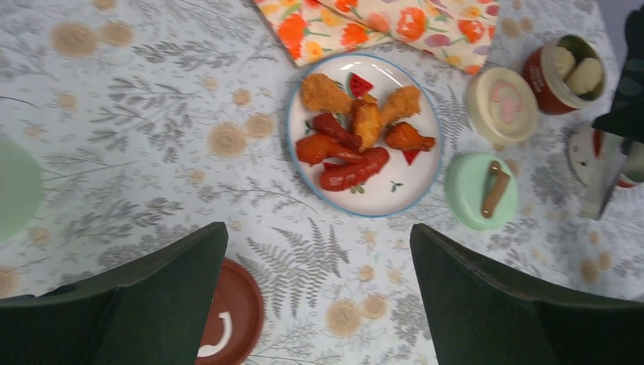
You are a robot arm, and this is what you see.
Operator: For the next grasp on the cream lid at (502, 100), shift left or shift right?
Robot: Right.
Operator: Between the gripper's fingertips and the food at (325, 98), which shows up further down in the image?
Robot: The gripper's fingertips.
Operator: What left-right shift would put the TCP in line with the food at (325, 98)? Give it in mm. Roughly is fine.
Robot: Right 4 mm.
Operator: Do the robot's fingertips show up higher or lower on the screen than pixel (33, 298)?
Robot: Higher.
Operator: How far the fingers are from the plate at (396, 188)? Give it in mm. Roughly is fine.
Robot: Around 274 mm.
